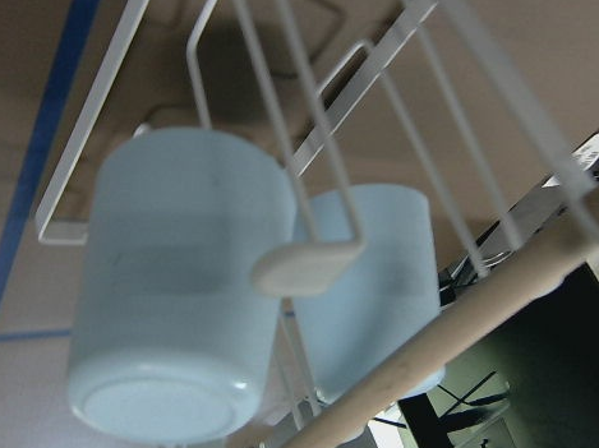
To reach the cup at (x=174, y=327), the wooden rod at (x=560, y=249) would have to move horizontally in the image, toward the left.
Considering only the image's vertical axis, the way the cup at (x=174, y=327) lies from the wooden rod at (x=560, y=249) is down.
